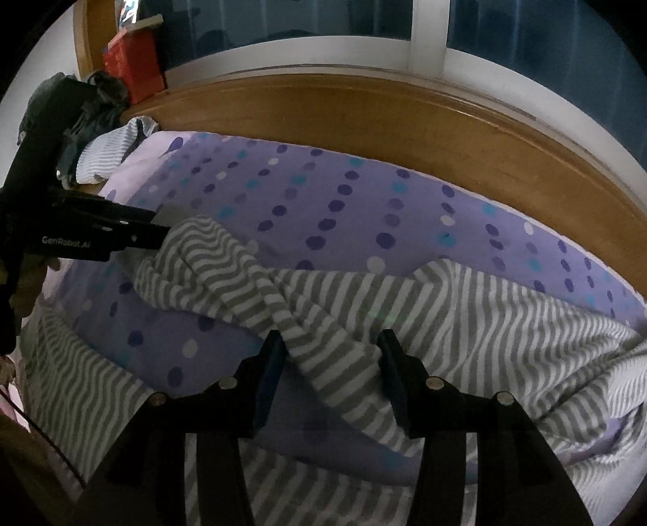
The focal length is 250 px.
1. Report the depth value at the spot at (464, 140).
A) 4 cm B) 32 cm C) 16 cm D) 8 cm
C
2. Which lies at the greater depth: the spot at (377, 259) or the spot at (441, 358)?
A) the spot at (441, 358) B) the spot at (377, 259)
B
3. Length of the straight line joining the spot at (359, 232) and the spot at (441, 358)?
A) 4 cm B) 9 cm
B
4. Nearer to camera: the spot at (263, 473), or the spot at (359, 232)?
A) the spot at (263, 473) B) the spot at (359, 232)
A
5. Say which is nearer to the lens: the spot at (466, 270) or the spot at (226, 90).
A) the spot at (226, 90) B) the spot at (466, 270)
B
